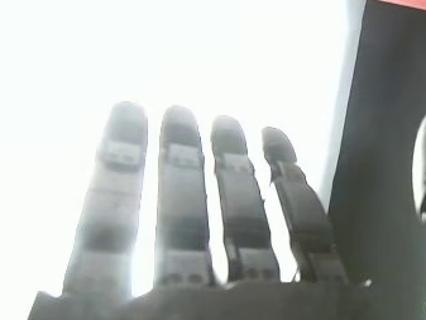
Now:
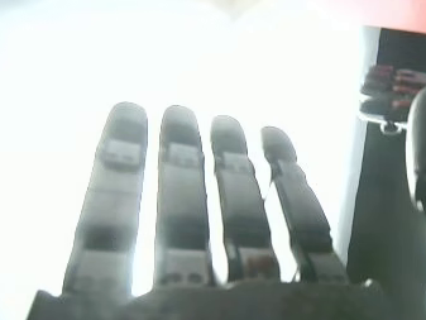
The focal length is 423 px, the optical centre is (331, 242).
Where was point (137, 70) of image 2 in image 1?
[107, 35]
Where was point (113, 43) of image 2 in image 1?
[80, 4]
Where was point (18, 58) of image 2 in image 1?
out of view
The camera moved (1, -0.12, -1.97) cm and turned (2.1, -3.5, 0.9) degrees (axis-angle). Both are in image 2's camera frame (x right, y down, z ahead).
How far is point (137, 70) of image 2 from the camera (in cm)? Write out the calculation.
In image 1: (107, 35)
Lens distortion: too large to triangulate
Estimated depth ≈ 50.4 cm
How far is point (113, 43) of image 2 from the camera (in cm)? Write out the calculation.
In image 1: (80, 4)
Lens distortion: too large to triangulate
Estimated depth ≈ 46.6 cm
